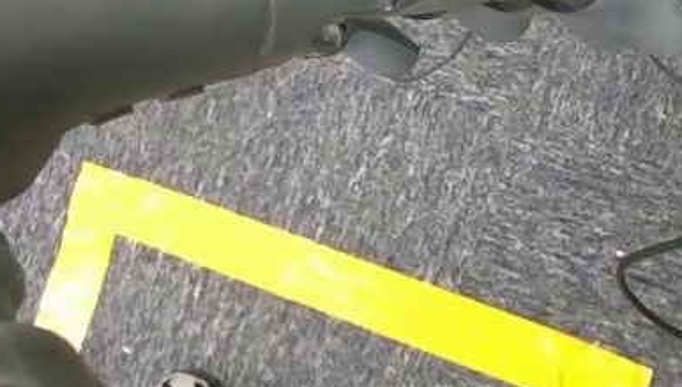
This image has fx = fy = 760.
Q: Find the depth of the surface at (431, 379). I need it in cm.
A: about 64.4 centimetres
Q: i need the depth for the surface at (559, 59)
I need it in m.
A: about 0.614 metres
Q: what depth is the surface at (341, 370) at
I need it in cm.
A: about 67.3 centimetres
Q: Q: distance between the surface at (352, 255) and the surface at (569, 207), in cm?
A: about 19.2 centimetres
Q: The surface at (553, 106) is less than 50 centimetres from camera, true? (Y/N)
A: N
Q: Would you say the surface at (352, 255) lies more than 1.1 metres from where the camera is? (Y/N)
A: N
